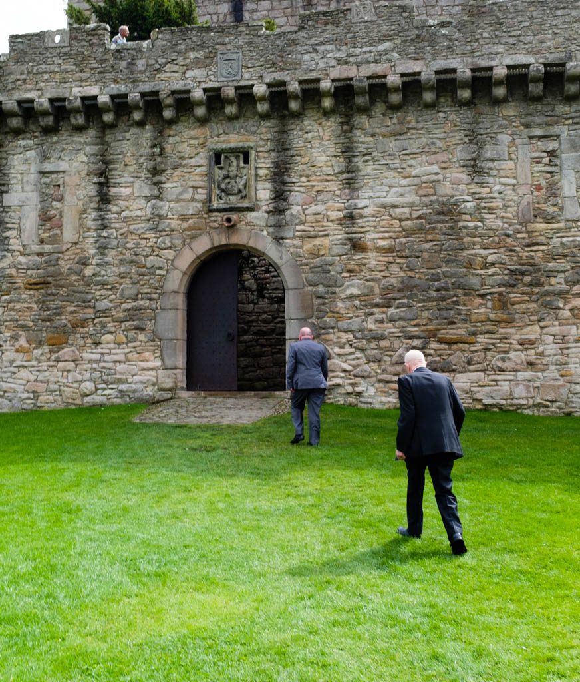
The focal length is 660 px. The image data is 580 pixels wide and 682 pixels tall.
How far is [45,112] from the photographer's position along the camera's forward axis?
12312 millimetres

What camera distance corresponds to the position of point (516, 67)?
37.2ft

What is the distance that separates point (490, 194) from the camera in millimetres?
11422

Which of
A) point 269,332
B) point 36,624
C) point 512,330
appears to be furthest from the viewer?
point 269,332

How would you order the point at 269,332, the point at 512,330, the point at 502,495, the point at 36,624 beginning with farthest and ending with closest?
the point at 269,332
the point at 512,330
the point at 502,495
the point at 36,624

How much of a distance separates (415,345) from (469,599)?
25.8 feet

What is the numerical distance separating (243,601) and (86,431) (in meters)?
6.33

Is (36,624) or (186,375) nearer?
(36,624)

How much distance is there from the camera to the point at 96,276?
12.1 meters

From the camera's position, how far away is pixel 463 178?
37.8 ft

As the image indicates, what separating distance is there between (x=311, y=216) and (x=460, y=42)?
13.1 ft

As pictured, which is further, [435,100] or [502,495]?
[435,100]

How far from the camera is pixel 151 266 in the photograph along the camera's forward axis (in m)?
12.0

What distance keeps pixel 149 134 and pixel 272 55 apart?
8.81ft

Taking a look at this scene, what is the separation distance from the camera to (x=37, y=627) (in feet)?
10.8

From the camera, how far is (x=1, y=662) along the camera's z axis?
294cm

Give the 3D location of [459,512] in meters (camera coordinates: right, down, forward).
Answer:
(1.35, 1.36, 5.22)

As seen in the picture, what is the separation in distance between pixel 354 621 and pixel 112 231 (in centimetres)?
1010

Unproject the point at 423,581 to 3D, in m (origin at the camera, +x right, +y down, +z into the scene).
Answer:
(0.78, 1.41, 3.86)

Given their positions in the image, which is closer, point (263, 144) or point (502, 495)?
point (502, 495)

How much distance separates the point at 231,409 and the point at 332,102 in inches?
226

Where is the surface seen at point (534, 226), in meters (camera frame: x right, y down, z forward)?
(4.18, -1.95, 11.25)

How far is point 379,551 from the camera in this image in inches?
174
